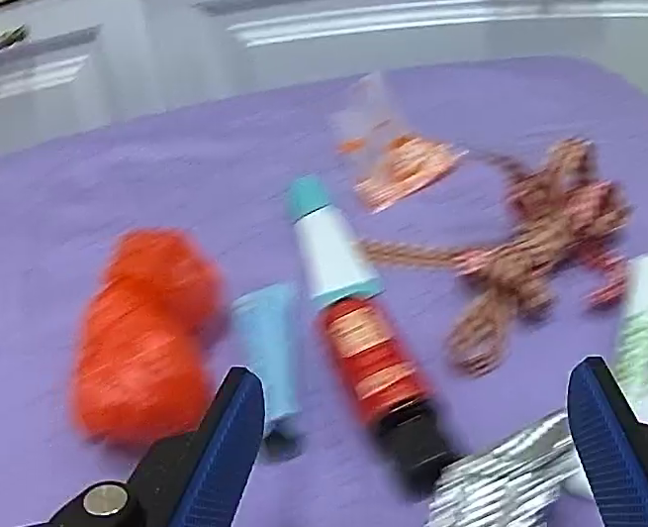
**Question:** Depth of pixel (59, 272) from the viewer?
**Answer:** 29.0 cm

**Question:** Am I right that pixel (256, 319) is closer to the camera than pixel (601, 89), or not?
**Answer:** yes

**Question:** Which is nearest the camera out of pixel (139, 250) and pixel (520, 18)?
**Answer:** pixel (139, 250)

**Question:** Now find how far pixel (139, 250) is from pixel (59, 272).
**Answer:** 11.0 cm

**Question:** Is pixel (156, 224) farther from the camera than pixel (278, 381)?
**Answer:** yes

